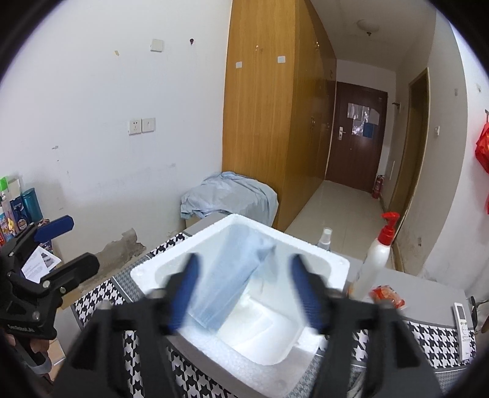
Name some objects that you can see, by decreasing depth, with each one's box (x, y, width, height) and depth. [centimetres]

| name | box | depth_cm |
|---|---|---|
| brown door | [326, 82, 62, 110] | 283.8 |
| red fire extinguisher | [372, 175, 12, 24] | 277.5 |
| light blue cloth | [181, 172, 97, 54] | 133.4 |
| wooden wardrobe | [222, 0, 114, 231] | 109.1 |
| red plastic snack package | [369, 285, 37, 24] | 28.9 |
| white red pump bottle | [348, 212, 51, 88] | 23.7 |
| white foam box | [131, 215, 218, 183] | 22.3 |

